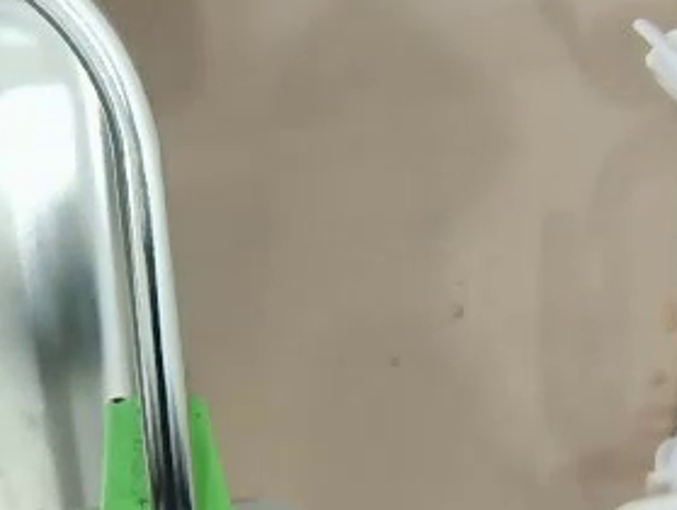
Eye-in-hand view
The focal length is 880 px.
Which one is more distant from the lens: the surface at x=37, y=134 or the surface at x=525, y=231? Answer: The surface at x=525, y=231
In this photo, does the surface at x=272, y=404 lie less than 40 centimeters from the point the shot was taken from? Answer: Yes
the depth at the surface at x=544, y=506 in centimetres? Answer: ~31.5 centimeters
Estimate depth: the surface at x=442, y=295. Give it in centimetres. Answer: ~28.7 centimeters
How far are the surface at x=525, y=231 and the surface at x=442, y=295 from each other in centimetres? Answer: ~3.4 centimeters
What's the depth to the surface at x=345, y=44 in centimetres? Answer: ~26.1 centimeters
